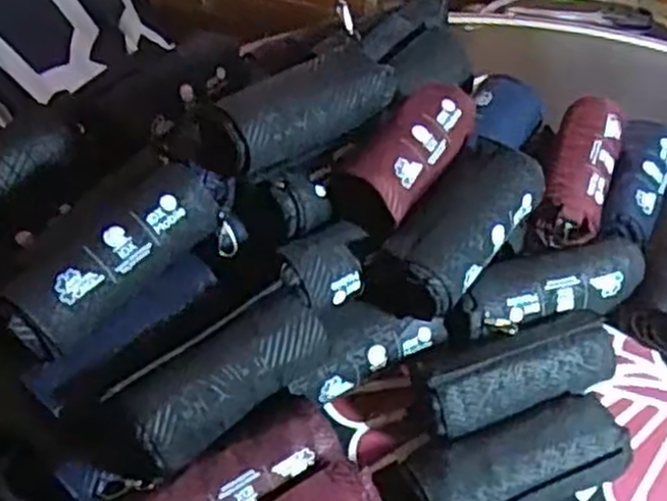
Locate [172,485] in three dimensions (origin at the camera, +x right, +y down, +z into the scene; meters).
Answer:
(-0.100, 0.145, 0.492)

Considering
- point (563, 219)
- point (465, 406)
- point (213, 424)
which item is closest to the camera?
point (213, 424)

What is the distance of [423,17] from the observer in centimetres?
74.9

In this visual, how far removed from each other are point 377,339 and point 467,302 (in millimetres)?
73

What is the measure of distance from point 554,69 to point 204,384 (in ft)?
2.121

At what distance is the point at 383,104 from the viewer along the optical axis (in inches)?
24.58

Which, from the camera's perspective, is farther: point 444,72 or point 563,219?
point 444,72

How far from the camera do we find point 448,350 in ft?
1.971

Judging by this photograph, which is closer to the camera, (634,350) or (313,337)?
(313,337)

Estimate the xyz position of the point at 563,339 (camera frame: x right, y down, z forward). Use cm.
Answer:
(16.7, 6.4, 56.9)

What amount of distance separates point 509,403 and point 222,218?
0.795ft

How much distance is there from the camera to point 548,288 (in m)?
0.601

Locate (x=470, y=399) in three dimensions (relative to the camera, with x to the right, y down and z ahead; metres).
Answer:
(0.095, 0.104, 0.546)

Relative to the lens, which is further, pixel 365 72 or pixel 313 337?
pixel 365 72

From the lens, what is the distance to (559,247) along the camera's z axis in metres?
0.636

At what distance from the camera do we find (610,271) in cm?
61.4

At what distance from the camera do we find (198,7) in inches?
65.64

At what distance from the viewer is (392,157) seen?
22.35 inches

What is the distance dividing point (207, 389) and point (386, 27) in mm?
392

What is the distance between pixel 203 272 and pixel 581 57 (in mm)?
582

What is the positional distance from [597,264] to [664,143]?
0.176 meters

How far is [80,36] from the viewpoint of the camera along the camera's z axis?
1323 millimetres

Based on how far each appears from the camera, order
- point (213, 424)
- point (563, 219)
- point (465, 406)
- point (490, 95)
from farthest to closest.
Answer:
point (490, 95)
point (563, 219)
point (465, 406)
point (213, 424)
